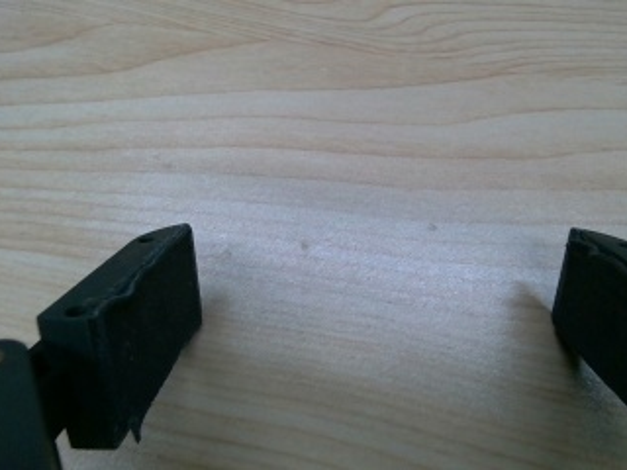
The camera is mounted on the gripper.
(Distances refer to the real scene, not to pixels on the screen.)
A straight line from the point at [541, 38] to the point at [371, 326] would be 5 in long.
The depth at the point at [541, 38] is 5 in.
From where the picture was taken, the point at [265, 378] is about 4 in away.
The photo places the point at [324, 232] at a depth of 4 in.
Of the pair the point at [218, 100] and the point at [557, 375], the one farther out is the point at [218, 100].
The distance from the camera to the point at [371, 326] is 4 in.
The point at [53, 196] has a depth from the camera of 5 in.
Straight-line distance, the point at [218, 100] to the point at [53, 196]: 2 in.
